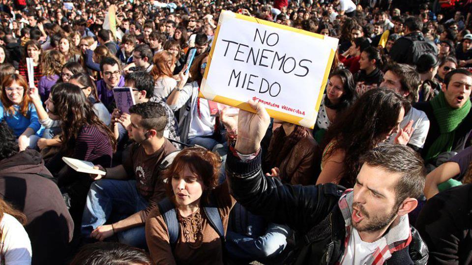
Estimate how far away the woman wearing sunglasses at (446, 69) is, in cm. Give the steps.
Endpoints: (455, 58), (435, 79)
Actual size ≈ 36.8 cm
Size in the image = sqrt((455 - 435)^2 + (79 - 58)^2) = 29 px
Focal length ≈ 380 px
Distance = focal length * actual size / size in the image = 380 * 36.8 / 29 = 482.2 cm
